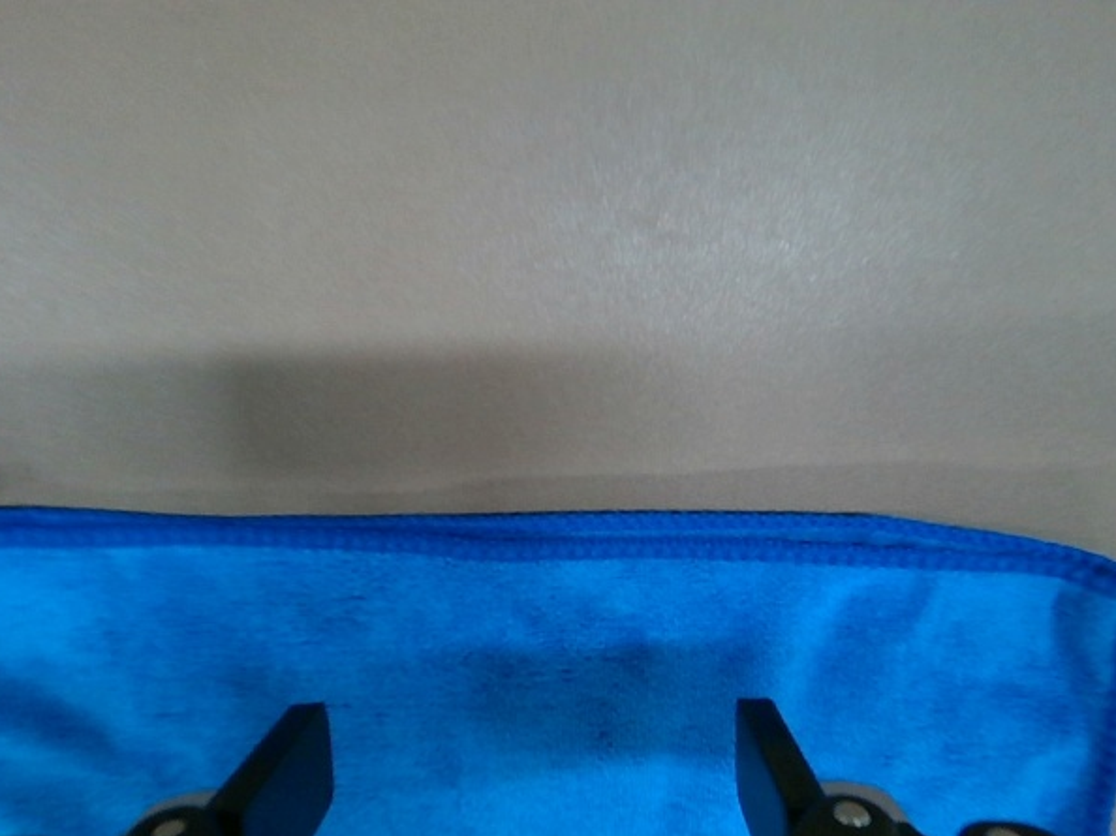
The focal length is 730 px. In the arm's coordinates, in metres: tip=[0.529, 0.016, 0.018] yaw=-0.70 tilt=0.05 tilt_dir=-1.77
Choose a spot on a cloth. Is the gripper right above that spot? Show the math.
Cloth: pixel (532, 677)
Where the gripper would land: (536, 679)
Gap right in the picture ≈ -0.001 m
Gap up in the picture ≈ 0.001 m
Picture right, in the arm's axes = (cos(yaw), sin(yaw)) = (cos(-0.70), sin(-0.70)) = (0.765, -0.644)
Picture up, in the arm's axes = (-sin(yaw), cos(yaw)) = (0.644, 0.765)
Move = gap right * picture right + gap up * picture up = -0.001 * (0.765, -0.644) + 0.001 * (0.644, 0.765) = (0.000, 0.001) m
New position = tip + move = (0.529, 0.016) + (0.000, 0.001) = (0.529, 0.017) m
Distance to move = sqrt(0.000^2 + 0.001^2) = 0.001 m
Lined up (within 0.02 m)? 0.001 < 0.02, so yes
